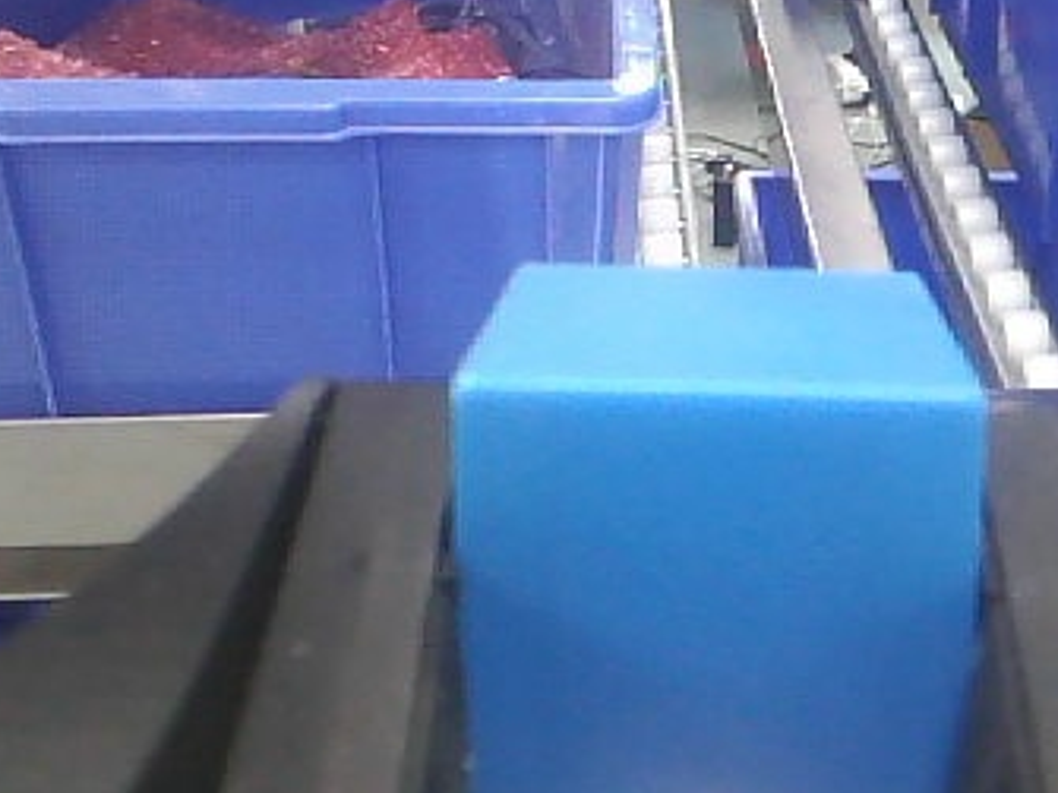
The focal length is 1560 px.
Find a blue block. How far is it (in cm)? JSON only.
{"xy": [718, 466], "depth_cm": 9.3}
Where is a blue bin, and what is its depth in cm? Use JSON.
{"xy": [1, 244], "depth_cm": 59.6}
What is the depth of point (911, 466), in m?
0.093
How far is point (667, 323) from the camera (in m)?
0.100
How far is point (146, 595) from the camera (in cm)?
8.6
